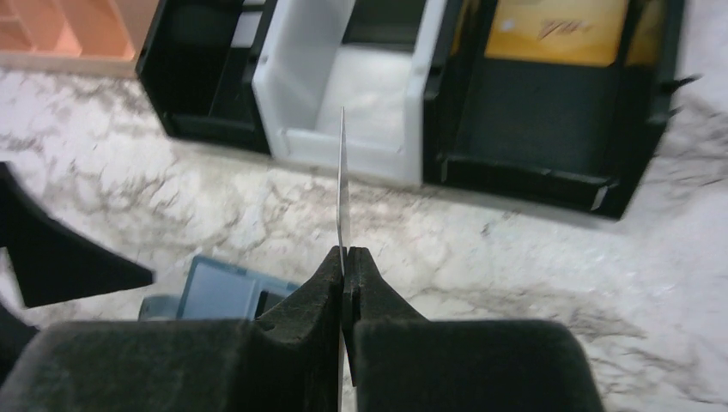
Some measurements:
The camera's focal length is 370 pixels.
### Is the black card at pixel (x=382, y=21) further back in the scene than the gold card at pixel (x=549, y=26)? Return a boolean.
True

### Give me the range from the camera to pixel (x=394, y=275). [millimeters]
~277 mm

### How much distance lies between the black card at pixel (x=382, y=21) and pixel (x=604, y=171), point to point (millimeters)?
~212 mm

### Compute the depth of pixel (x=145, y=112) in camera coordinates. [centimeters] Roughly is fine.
~40 cm

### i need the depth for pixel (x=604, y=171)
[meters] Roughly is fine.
~0.23 m

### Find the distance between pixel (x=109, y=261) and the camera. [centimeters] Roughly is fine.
~25 cm

